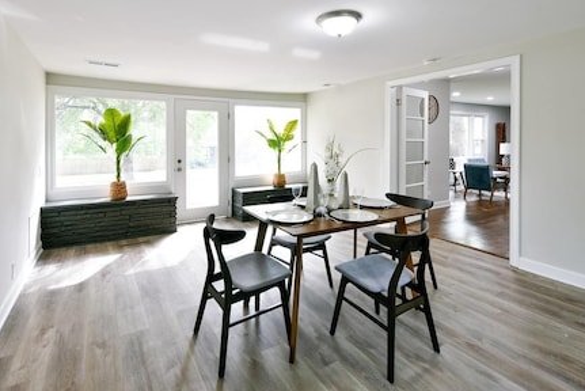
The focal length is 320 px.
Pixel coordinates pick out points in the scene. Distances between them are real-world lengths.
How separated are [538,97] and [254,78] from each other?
341 cm

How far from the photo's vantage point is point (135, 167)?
485 cm

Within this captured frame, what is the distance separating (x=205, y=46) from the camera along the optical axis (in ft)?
10.2

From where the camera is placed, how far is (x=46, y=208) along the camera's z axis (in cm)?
388

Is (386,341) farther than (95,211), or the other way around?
(95,211)

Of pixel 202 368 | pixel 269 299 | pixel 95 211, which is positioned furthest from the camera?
pixel 95 211

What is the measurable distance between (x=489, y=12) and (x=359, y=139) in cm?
286

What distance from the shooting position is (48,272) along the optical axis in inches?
130

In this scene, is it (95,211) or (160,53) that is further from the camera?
(95,211)

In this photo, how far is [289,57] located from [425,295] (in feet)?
9.16

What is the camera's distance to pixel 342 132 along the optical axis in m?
5.49

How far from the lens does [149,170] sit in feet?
16.4

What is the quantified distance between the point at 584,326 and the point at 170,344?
2924mm

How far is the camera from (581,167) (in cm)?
299

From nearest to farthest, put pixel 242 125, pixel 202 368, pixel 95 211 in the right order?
pixel 202 368
pixel 95 211
pixel 242 125

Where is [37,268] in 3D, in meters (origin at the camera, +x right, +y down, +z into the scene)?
(-2.69, 0.74, 3.39)

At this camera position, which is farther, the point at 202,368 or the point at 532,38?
the point at 532,38

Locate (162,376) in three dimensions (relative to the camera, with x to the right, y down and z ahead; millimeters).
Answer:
(-749, 1012, 1937)

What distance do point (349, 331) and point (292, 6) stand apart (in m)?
2.38

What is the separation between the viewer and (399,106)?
15.5 ft

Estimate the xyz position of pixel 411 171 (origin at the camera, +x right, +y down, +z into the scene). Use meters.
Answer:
(1.89, -0.42, 5.18)

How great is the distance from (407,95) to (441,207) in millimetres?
2570

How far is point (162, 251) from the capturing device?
3965 millimetres
